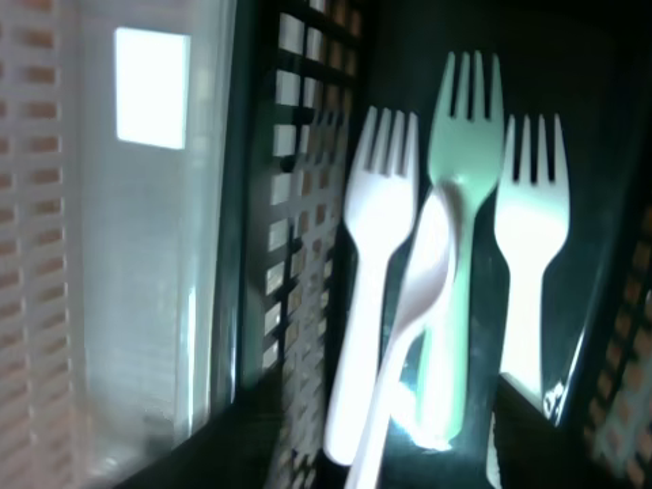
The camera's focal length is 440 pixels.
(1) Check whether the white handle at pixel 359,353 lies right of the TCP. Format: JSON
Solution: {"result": false}
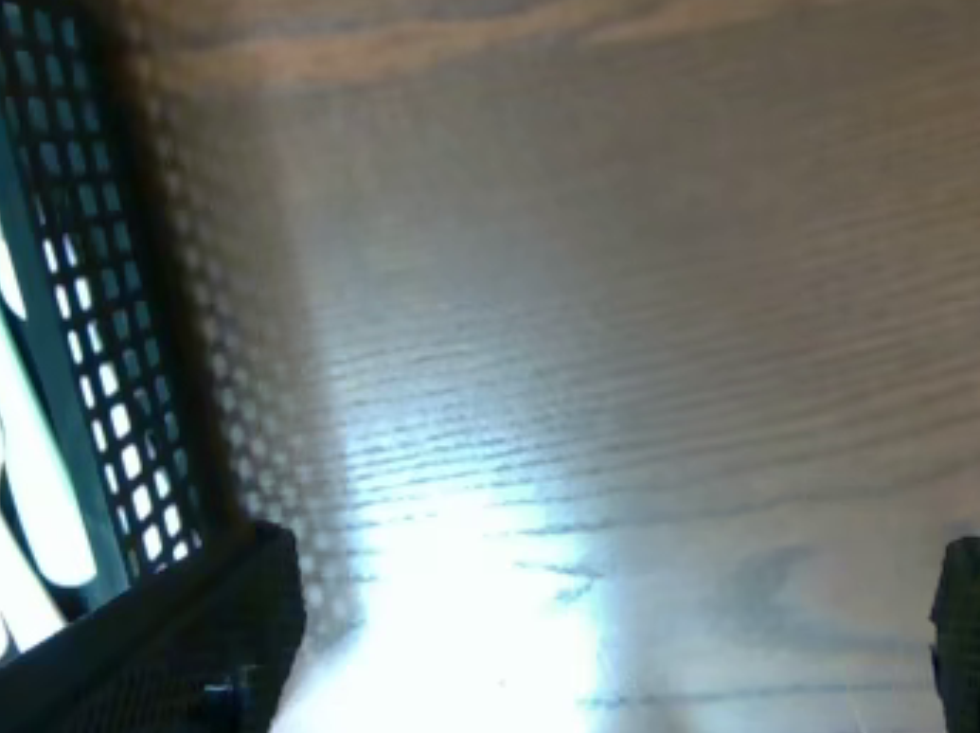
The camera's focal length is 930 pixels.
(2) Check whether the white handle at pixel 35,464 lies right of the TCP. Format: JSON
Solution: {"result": false}
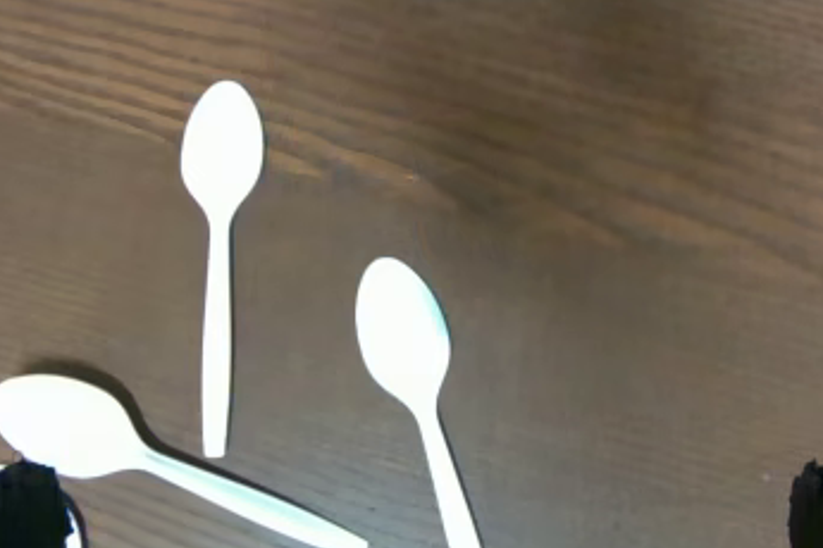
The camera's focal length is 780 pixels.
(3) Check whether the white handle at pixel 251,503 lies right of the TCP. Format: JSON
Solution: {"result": false}
